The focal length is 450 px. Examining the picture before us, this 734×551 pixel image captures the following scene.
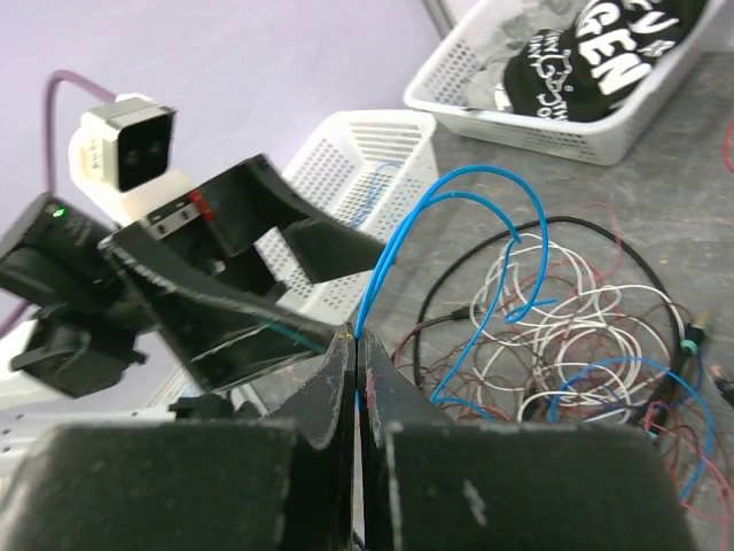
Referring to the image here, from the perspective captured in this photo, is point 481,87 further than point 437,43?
No

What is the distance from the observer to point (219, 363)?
247 millimetres

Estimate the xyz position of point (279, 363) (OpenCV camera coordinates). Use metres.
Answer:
(-0.045, 0.046, 0.238)

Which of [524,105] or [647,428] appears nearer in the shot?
[647,428]

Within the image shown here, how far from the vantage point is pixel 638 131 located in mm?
509

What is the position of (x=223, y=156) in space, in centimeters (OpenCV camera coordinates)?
(-23.1, -19.5, 72.9)

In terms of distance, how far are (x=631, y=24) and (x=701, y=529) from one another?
1.906 ft

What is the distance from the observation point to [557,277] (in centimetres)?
49.8

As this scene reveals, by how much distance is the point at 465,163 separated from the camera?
681 mm

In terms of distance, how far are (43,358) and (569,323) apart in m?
0.46

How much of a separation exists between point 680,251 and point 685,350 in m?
0.11

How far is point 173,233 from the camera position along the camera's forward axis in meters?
0.27

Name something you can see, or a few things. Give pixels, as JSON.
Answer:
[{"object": "thin blue cable", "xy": [457, 194]}]

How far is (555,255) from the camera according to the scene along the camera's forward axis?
20.28 inches

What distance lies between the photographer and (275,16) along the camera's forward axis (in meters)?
0.69

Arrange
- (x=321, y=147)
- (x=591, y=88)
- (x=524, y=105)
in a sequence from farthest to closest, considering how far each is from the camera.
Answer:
(x=321, y=147)
(x=524, y=105)
(x=591, y=88)

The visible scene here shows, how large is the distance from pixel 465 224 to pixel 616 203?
18.6 cm

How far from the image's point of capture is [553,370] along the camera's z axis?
0.45 meters
